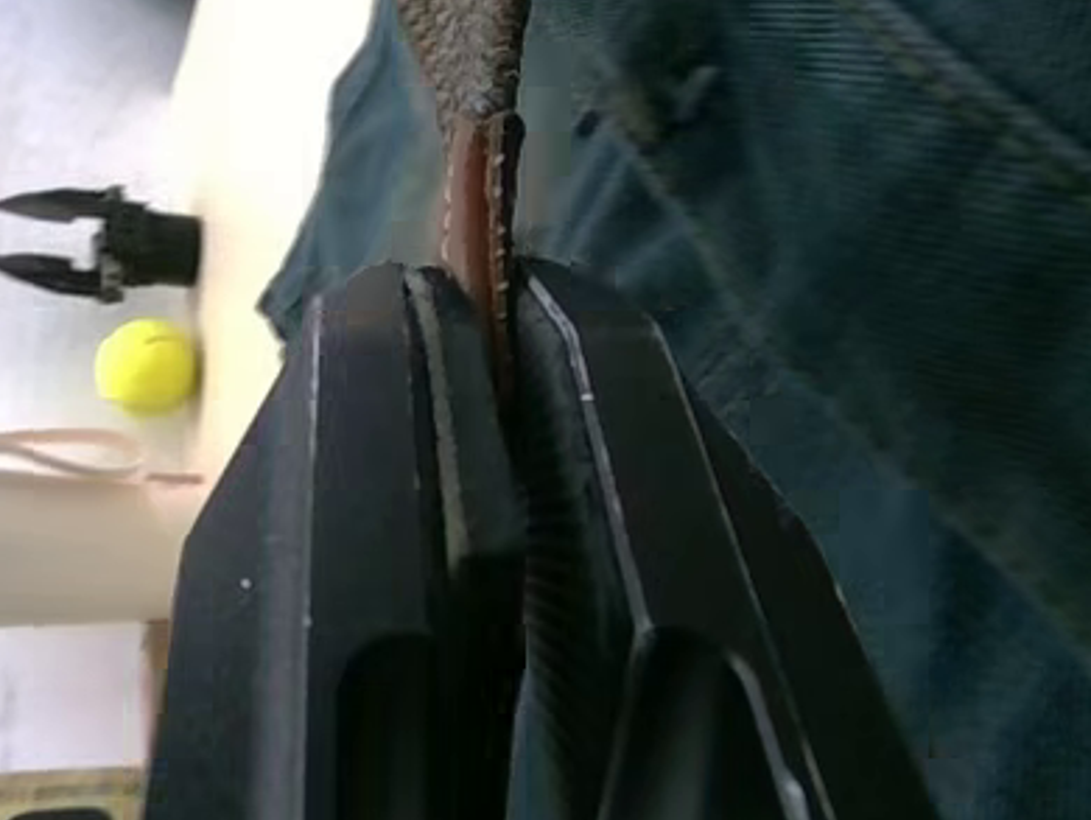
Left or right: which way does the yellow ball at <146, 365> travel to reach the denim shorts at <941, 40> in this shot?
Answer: right
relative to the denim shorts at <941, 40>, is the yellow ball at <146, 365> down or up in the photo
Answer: down
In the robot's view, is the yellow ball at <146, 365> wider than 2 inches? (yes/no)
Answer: yes
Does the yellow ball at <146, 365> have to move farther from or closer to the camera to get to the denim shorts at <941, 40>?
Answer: closer
